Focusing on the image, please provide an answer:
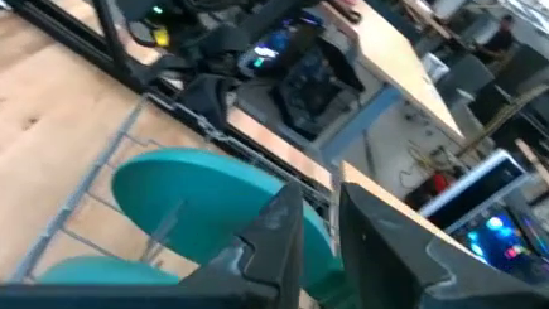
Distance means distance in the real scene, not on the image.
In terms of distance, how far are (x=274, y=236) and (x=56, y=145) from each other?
1.930 ft

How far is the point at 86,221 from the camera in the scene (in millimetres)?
531

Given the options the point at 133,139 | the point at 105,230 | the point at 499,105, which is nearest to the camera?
the point at 105,230

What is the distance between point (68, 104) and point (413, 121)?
4.458m

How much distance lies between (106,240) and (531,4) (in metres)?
5.547

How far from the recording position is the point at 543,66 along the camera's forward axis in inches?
159.31

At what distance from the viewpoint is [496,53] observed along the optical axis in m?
4.874

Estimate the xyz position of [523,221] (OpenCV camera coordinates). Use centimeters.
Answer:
(178.0, 47.8, 293.1)

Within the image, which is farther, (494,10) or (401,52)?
(494,10)

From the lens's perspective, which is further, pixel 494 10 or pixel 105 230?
pixel 494 10

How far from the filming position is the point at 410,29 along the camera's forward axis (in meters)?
4.773

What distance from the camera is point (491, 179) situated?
188.8 centimetres

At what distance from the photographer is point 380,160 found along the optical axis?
11.358 ft

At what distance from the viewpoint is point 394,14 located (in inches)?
184.99

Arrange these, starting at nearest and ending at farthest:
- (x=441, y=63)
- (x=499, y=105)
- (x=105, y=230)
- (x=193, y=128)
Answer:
(x=105, y=230)
(x=193, y=128)
(x=499, y=105)
(x=441, y=63)

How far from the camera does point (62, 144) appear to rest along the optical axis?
588 millimetres

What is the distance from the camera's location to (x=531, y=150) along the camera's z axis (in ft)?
11.368

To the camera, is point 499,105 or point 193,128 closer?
point 193,128

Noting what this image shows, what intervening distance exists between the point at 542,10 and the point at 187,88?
5.394 meters

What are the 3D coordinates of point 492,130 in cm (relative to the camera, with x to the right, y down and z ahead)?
(206.6, -22.9, 384.2)

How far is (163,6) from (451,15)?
5.364 metres

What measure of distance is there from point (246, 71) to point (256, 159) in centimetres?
25.9

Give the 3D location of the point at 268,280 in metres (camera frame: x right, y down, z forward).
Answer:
(-0.001, 0.019, 0.063)
